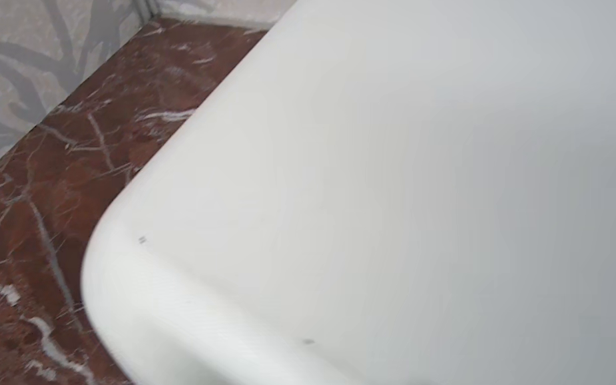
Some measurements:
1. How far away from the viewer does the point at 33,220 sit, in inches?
About 18.9 in
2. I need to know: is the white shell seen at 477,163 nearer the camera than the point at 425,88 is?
Yes
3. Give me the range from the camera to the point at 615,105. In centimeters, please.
About 16.2 cm
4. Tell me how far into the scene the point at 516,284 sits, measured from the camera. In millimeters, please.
About 131 mm
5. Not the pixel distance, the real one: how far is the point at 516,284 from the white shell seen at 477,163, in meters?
About 0.040 m
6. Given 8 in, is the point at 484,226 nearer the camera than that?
Yes
